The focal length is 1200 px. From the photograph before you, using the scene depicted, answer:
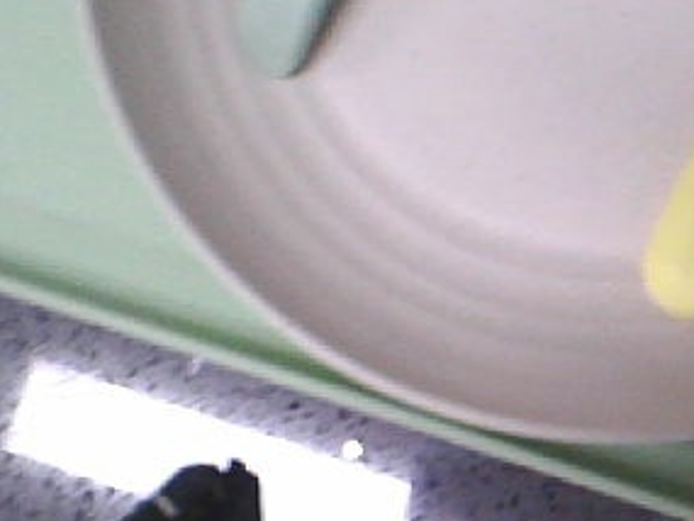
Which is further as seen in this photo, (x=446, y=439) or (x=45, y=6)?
(x=45, y=6)

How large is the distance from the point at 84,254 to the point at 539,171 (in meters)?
0.101

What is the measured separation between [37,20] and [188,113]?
0.173 ft

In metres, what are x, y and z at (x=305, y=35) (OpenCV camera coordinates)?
(-0.009, -0.049, 0.261)

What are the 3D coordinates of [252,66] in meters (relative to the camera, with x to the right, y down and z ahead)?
(-0.021, -0.043, 0.269)

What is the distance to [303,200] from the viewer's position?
0.260 metres

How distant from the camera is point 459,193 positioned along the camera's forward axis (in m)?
0.256

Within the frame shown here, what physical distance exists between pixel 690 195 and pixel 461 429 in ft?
0.222

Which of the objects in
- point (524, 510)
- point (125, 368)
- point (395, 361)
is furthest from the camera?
point (125, 368)

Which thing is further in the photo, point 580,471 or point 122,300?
point 122,300

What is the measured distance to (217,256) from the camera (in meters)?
0.235

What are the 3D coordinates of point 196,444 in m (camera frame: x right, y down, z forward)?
(-0.032, 0.039, 0.267)

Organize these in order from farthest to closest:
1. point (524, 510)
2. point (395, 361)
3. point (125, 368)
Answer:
point (125, 368) → point (524, 510) → point (395, 361)

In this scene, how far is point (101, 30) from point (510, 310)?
9.9 cm

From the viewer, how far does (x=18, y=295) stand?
271mm

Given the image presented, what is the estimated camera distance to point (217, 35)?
0.268 meters

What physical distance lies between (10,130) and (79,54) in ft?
0.074

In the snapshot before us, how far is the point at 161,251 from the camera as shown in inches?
10.63

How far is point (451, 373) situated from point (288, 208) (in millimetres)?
54

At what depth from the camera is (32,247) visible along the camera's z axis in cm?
27.4

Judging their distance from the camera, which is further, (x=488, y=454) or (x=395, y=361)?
(x=488, y=454)

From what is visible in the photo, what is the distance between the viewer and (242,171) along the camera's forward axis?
0.254 meters

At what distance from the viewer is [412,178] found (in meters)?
0.259
